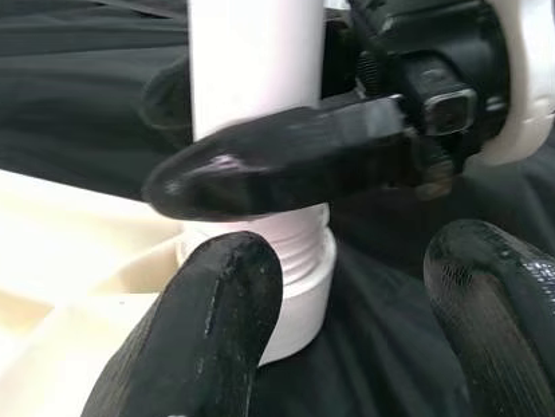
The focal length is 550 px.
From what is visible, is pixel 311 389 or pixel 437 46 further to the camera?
pixel 311 389

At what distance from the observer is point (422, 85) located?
0.424 feet

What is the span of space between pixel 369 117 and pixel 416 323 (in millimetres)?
134

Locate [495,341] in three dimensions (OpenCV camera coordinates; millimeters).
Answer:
(29, 17, 70)

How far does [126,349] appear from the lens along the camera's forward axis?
0.067m

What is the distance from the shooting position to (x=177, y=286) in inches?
2.99

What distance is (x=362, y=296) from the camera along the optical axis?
0.813ft

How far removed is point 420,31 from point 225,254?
0.290ft

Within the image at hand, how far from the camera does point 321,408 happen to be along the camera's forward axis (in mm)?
199

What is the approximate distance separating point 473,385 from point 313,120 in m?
0.073

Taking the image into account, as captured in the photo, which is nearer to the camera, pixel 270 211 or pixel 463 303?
pixel 463 303

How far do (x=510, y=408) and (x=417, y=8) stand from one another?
106 millimetres

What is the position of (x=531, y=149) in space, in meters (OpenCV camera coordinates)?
(0.071, -0.016, 0.148)

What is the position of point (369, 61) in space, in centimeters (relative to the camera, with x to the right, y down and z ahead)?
(2.5, -4.0, 14.8)

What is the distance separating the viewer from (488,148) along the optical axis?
0.498 ft

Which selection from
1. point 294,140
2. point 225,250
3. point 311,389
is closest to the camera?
point 225,250

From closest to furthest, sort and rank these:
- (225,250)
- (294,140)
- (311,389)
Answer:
1. (225,250)
2. (294,140)
3. (311,389)

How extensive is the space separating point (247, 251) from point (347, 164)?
0.050m

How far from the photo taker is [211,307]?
0.070m

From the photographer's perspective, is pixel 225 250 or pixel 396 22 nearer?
pixel 225 250

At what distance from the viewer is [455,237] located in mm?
88

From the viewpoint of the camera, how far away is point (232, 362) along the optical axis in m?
0.067

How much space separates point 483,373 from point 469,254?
0.056ft
